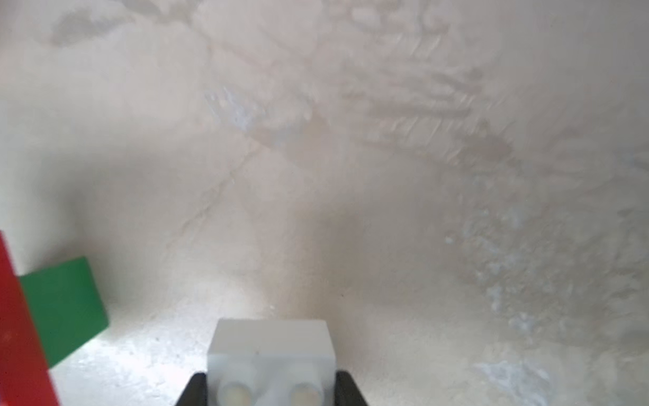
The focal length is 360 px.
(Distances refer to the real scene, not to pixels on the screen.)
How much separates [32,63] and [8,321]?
106 millimetres

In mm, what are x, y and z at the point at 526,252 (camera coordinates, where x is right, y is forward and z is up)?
(80, 160, -18)

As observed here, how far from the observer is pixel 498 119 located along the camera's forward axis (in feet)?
0.515

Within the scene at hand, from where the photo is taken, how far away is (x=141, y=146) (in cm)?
14.5

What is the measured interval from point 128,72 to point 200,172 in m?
0.052

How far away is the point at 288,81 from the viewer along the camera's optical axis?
0.150 meters

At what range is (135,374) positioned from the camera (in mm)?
149

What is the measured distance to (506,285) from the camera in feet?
0.523

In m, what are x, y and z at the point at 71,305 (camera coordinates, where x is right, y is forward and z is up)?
(-0.100, 0.128, -0.038)

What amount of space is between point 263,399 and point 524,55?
155 mm

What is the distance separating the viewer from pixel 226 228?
0.150m

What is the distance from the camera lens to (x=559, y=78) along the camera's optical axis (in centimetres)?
15.8

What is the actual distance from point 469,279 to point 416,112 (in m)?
0.067

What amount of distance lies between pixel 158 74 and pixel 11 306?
98 millimetres

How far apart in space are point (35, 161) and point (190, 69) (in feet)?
0.262

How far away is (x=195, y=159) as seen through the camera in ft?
0.484

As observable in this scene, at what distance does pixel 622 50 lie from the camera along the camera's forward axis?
160 mm

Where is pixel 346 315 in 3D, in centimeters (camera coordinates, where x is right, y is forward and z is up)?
(0.8, 15.5, -4.4)
